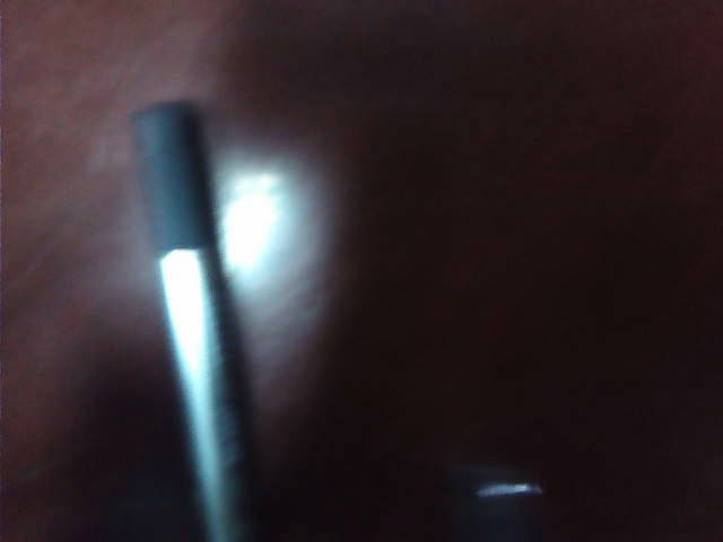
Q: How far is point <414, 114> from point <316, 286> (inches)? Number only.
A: 1.4
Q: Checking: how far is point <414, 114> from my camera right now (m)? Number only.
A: 0.086
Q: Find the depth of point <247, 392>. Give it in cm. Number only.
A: 9.5
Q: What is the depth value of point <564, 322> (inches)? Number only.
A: 3.7
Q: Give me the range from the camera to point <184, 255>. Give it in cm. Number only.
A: 8.8
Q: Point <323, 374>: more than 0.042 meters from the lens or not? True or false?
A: True.
